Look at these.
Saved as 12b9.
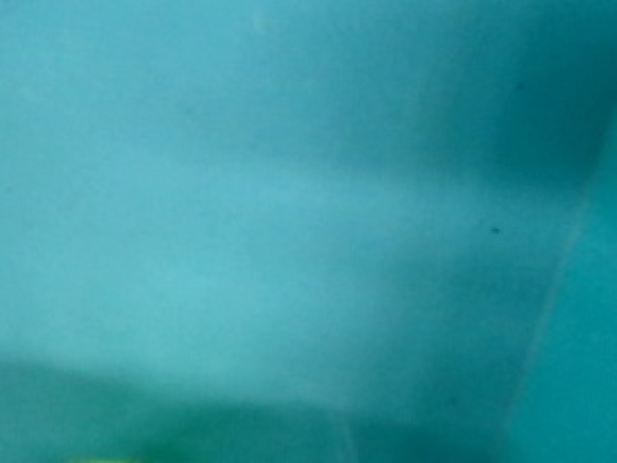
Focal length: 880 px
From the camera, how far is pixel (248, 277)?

16.7 centimetres

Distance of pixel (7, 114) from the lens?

14.9 centimetres

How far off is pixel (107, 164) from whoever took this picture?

15.5 centimetres

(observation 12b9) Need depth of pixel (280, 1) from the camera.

14.7 centimetres

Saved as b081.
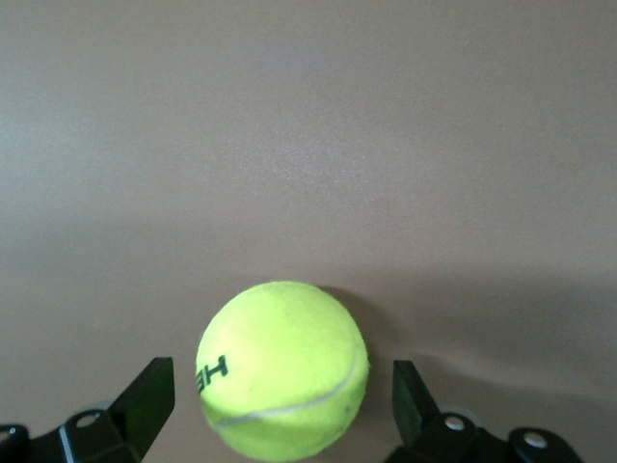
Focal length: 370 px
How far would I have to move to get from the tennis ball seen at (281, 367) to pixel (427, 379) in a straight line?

7.7 centimetres

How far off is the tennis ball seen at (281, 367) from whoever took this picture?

11.9 centimetres

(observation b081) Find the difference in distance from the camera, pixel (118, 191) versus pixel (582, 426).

5.7 centimetres

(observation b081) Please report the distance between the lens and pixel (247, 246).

18.5 centimetres

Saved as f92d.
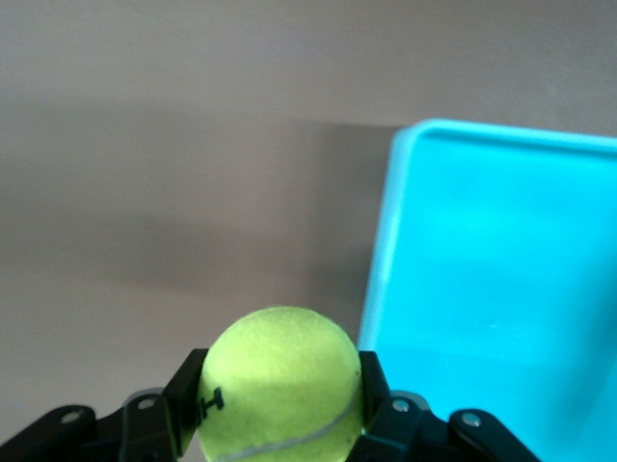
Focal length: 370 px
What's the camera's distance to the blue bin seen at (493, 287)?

31.7 centimetres

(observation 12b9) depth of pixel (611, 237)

16.0 centimetres

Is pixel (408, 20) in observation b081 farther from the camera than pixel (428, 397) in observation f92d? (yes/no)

no

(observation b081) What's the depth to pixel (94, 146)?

20.9 centimetres

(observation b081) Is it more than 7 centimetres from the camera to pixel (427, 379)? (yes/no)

yes

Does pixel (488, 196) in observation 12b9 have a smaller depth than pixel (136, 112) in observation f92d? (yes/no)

yes

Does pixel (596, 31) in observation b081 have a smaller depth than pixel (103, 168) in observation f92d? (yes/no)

yes

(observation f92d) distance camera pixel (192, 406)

13.1 centimetres

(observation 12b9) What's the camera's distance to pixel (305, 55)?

15.1 centimetres

